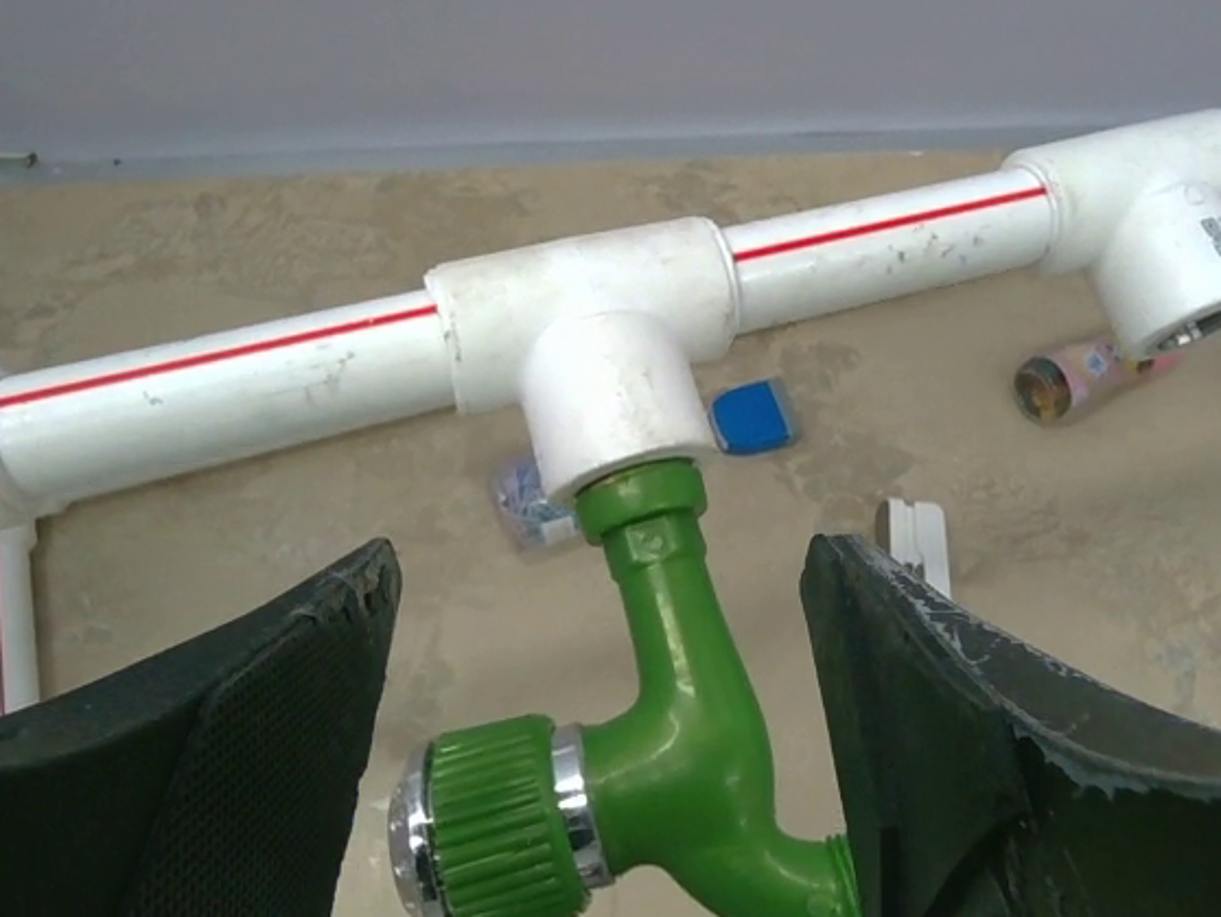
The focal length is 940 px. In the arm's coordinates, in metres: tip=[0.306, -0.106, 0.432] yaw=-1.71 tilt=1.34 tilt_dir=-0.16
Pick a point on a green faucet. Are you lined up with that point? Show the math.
Green faucet: pixel (692, 688)
Spot straight below the gripper: (568, 820)
Error right in the picture ~ 0.017 m
Error up in the picture ~ -0.011 m (as if seen from straight overhead; perspective puts the point's pixel above the landing spot)
Picture right, in the arm's axes = (cos(yaw), sin(yaw)) = (cos(-1.71), sin(-1.71)) = (-0.139, -0.990)
Picture up, in the arm's axes = (-sin(yaw), cos(yaw)) = (0.990, -0.139)
Move = error right * picture right + error up * picture up = 0.017 * (-0.139, -0.990) + (-0.011) * (0.990, -0.139) = (-0.013, -0.015) m
Goal = tip + move = (0.306, -0.106) + (-0.013, -0.015) = (0.293, -0.121) m
Distance to move = sqrt((-0.013)**2 + (-0.015)**2) = 0.01985 m
Lined up (within 0.02 m)? 0.01985 < 0.02, so yes
